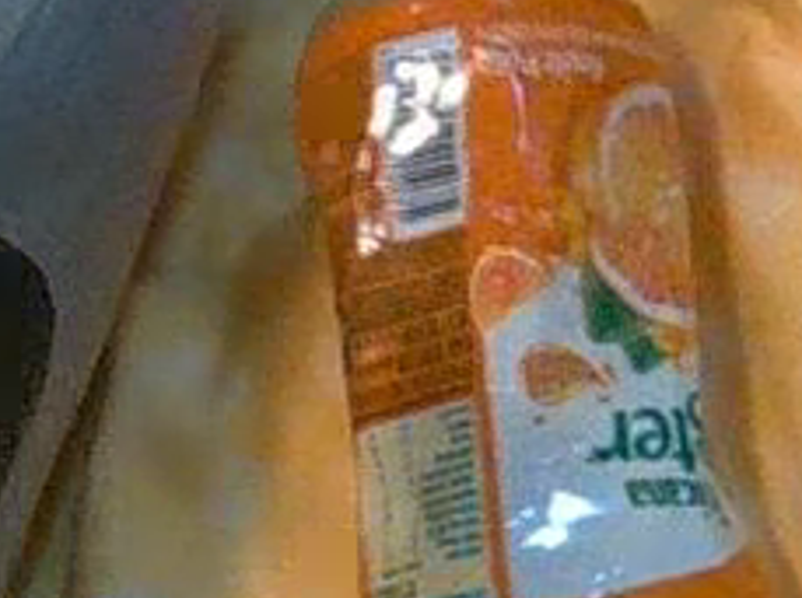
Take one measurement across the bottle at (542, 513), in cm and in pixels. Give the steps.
Real size ≈ 4.7 cm
Endpoints: (363, 549), (721, 479)
Size in the image = √((721 − 363)² + (549 − 479)²) = 365 px
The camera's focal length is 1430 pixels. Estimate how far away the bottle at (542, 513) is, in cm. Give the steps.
Depth = focal length × real size ÷ size in the image = 1430 × 4.7 ÷ 365 = 18.4 cm
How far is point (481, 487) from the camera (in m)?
0.181
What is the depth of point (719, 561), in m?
0.175
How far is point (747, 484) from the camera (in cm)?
19.3
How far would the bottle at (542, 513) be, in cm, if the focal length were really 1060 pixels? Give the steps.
Depth = focal length × real size ÷ size in the image = 1060 × 4.7 ÷ 365 = 13.6 cm
